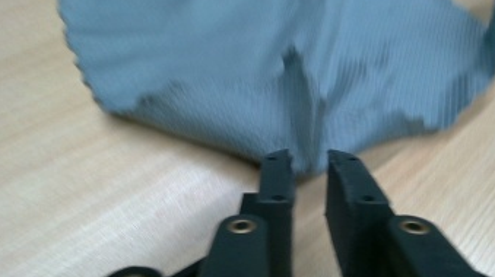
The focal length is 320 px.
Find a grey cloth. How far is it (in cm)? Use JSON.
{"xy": [259, 50], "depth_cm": 17.3}
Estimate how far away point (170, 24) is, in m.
0.18
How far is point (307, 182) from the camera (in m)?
0.13
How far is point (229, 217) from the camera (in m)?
0.07
